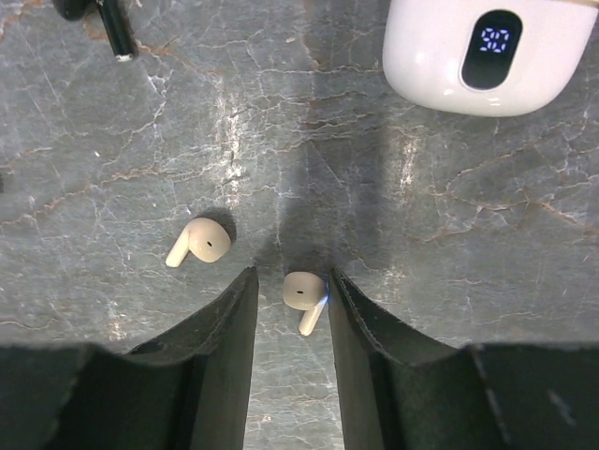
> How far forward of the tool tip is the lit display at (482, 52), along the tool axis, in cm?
approximately 1.6 centimeters
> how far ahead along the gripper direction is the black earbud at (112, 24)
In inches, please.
approximately 1.9 inches
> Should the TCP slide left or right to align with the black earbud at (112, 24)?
left
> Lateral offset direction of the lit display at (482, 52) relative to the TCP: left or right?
right
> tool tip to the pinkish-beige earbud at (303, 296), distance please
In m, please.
approximately 0.009 meters
